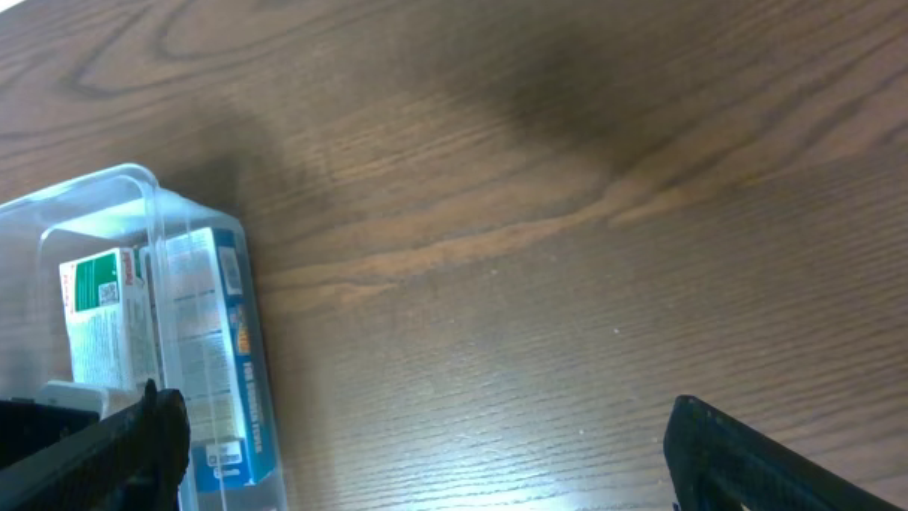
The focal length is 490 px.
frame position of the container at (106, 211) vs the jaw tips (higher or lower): Higher
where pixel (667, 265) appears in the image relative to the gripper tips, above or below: Above
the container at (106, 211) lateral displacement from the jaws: Left: 0.182m
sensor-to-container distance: 0.273m
